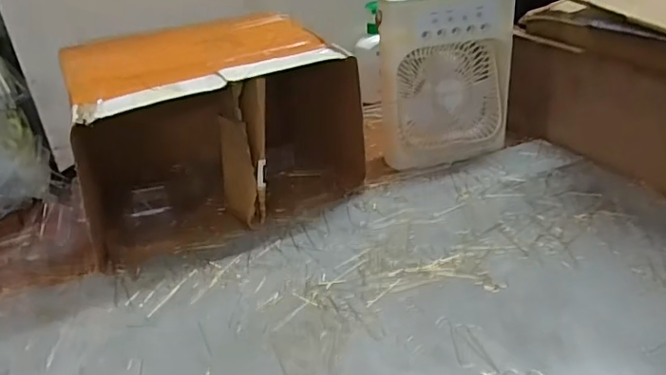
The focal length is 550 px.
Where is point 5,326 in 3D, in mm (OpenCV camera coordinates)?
(-347, 147, 578)

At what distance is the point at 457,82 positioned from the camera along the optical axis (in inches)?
33.39

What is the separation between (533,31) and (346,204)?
0.428 m

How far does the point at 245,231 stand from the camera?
70.0cm

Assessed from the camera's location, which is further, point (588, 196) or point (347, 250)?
point (588, 196)

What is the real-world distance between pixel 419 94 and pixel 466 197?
0.203 m

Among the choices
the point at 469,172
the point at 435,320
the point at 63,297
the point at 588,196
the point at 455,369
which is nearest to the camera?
the point at 455,369

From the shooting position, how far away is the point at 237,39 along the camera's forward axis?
0.730 meters

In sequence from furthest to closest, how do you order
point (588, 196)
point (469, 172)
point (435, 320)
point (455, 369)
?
point (469, 172)
point (588, 196)
point (435, 320)
point (455, 369)

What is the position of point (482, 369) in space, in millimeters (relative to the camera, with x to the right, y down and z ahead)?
(130, 159, 480)

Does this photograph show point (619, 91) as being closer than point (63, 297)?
No

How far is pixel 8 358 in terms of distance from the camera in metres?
0.538

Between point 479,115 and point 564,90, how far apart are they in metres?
0.132

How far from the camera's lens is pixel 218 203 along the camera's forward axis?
761mm

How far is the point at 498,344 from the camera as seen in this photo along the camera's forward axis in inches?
19.99

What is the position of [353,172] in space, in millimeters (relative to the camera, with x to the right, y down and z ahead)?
(30, -22, 780)

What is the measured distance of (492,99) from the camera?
2.781ft

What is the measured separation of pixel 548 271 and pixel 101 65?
570 millimetres

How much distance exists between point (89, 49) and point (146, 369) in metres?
0.405

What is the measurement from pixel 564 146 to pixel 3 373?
2.622ft

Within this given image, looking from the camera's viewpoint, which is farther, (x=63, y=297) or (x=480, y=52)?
(x=480, y=52)

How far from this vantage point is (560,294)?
568mm

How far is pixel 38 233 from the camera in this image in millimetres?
693
